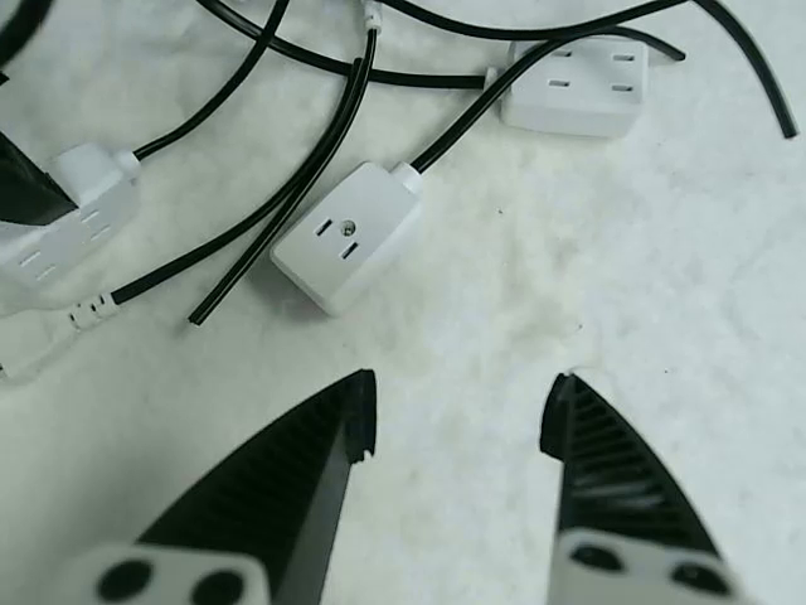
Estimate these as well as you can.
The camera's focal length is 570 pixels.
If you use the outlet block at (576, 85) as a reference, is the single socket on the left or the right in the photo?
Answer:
Left
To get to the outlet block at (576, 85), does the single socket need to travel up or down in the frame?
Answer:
Up
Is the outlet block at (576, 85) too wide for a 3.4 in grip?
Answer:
No
